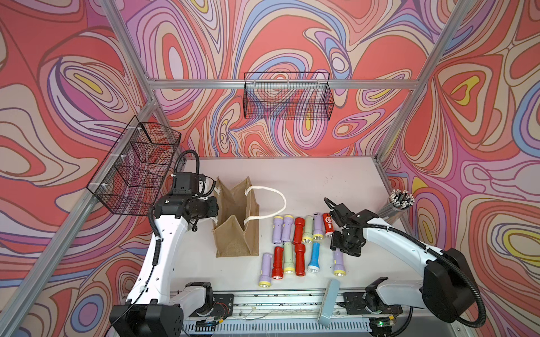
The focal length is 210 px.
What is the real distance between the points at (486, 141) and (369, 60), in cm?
50.3
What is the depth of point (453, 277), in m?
0.461
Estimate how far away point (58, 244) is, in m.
0.516
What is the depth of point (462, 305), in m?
0.419
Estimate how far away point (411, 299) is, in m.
0.531
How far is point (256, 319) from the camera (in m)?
0.724
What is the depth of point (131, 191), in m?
0.765
